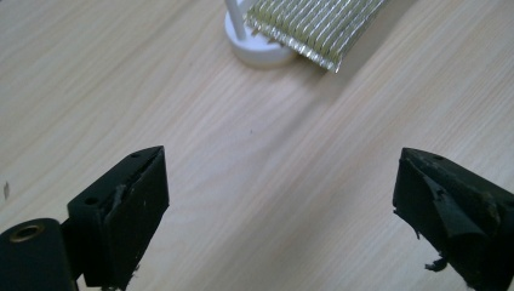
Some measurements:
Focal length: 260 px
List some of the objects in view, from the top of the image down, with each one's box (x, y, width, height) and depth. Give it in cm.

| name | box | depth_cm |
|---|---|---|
| gold ribbed packet | [245, 0, 143, 72] | 19.1 |
| white plastic stand | [224, 0, 72, 68] | 20.7 |

